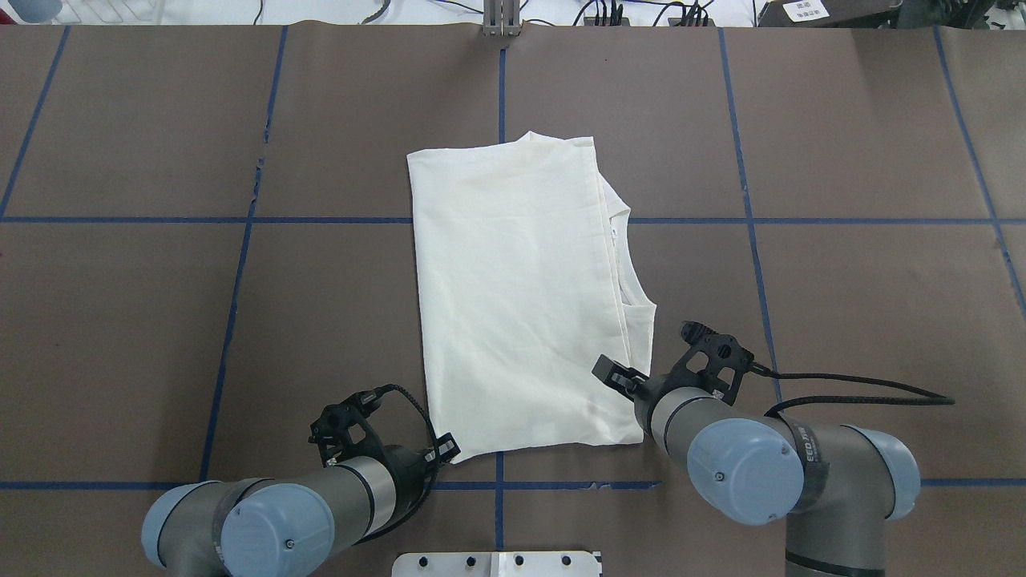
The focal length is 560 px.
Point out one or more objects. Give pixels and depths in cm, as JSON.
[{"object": "aluminium frame post", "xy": [501, 18], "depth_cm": 99.1}]
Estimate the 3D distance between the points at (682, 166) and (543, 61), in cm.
32.0
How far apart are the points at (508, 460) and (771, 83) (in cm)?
79.0
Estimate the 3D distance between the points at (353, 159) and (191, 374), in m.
0.411
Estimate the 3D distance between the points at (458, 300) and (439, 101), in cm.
37.5
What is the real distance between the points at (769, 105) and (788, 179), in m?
0.147
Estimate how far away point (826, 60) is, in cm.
102.4
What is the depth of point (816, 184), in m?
0.931
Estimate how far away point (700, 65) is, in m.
1.020
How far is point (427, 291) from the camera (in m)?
0.836
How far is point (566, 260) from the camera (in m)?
0.870
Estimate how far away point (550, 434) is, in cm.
76.6
